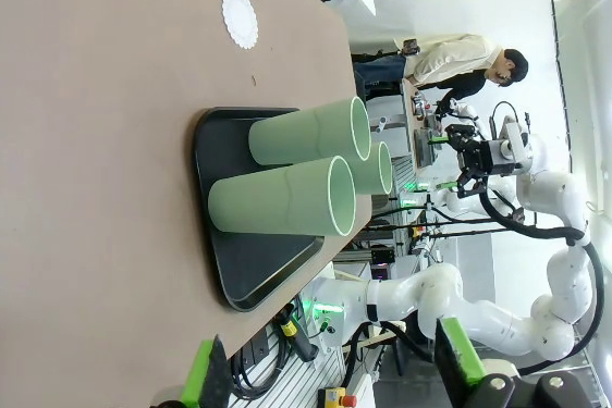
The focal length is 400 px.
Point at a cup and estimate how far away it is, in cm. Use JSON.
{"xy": [334, 128], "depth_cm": 47.7}
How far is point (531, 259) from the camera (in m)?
3.53
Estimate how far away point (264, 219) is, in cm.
40.6
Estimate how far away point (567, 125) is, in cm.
381.0
